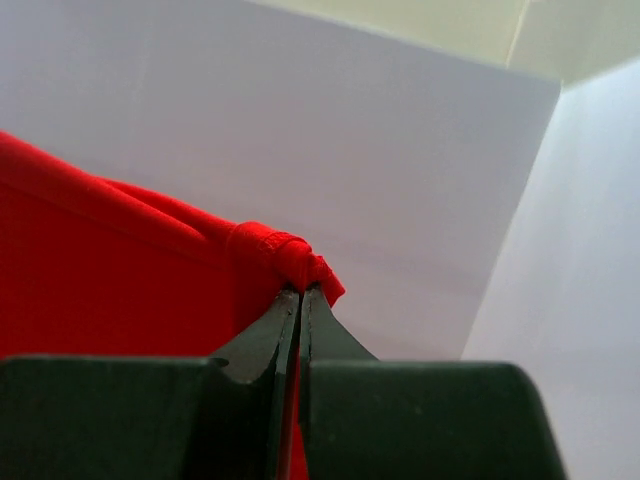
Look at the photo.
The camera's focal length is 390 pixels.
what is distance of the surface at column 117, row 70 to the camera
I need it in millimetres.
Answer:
It's about 817 millimetres away.
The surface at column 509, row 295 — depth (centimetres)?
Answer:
Looks like 72.0 centimetres.
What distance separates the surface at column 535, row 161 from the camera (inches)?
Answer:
The depth is 30.0 inches.
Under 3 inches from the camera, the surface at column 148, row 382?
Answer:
Yes.
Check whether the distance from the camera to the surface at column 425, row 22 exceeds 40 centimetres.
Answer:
Yes.
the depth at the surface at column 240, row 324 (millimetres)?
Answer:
The surface at column 240, row 324 sits about 151 millimetres away.
